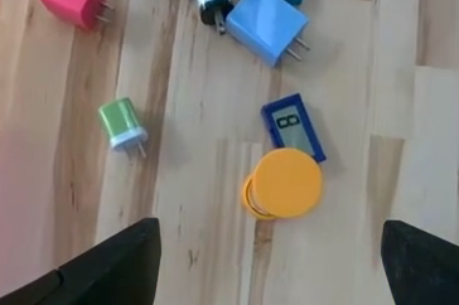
1. Approach-axis distance from fingertips to the blue charger block, please. Report lengths in inches.
10.5 inches.
2. Identify whether the end effector should move up or down in the wrist image to point at the blue charger block.
Up.
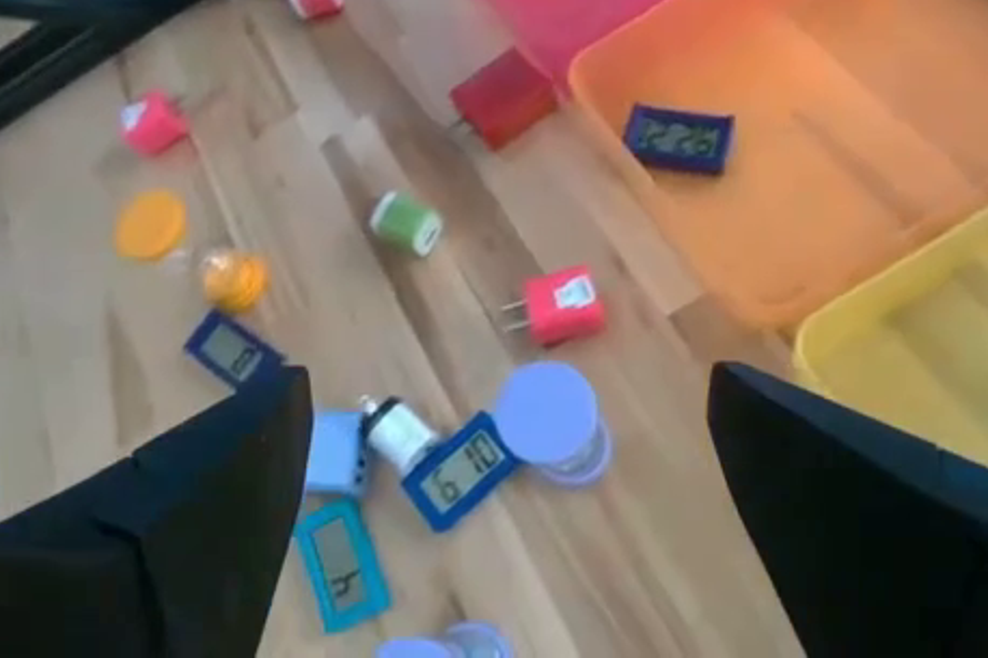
3. Approach-axis distance from fingertips to the yellow tray @ (973,346), please. Report lengths in inches.
8.5 inches.
4. Identify whether the end effector should move up or down in the wrist image to point at the blue clock @ (471,462).
Down.
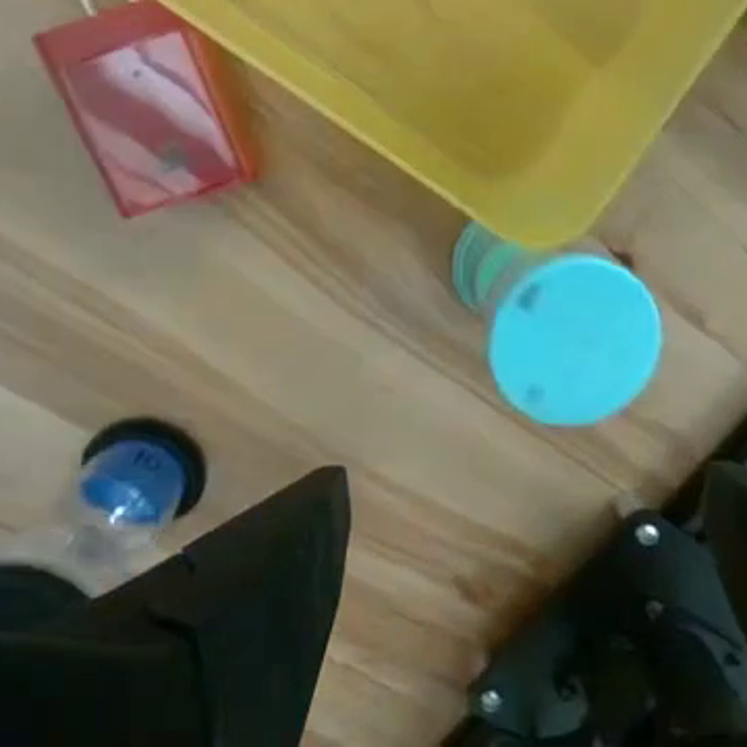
5. Approach-axis distance from fingertips to the yellow tray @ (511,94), please. Report lengths in inches.
6.2 inches.
6. Identify whether the end effector should move up or down in the wrist image to point at the yellow tray.
Up.
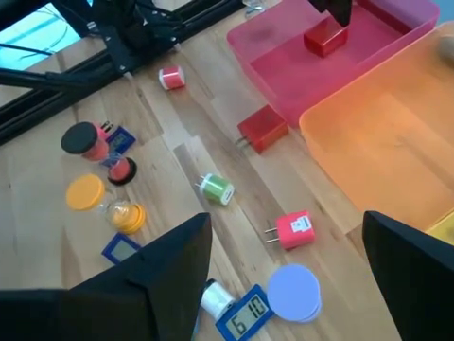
7. Approach-axis distance from fingertips to the red plug-in charger @ (294,230), please. Report lengths in inches.
7.8 inches.
8. Identify whether the end effector should move up or down in the wrist image to point at the red plug block @ (326,37).
Up.
